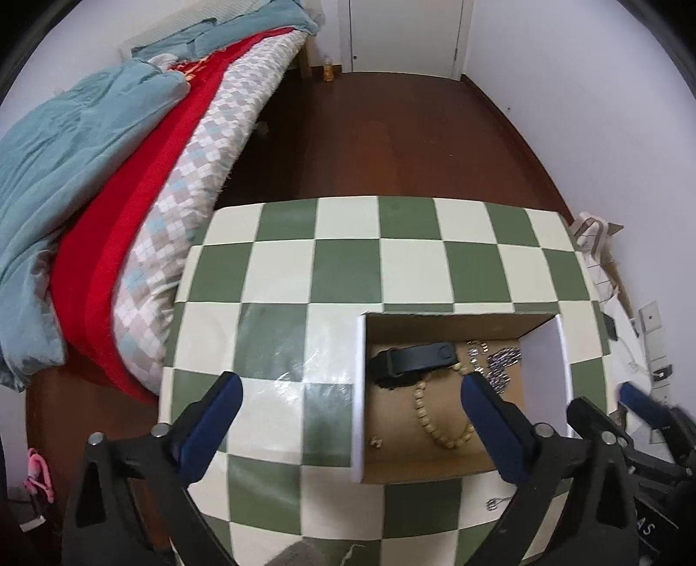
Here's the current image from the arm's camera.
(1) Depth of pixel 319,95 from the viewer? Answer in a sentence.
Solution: From where the picture was taken, pixel 319,95 is about 52.4 inches away.
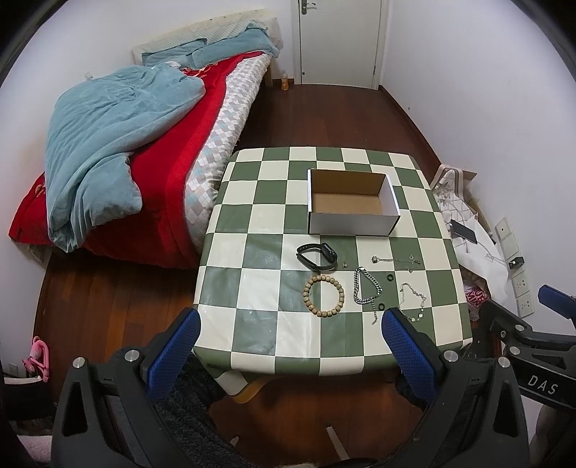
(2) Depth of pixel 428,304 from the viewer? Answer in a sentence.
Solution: From where the picture was taken, pixel 428,304 is about 14.4 inches away.
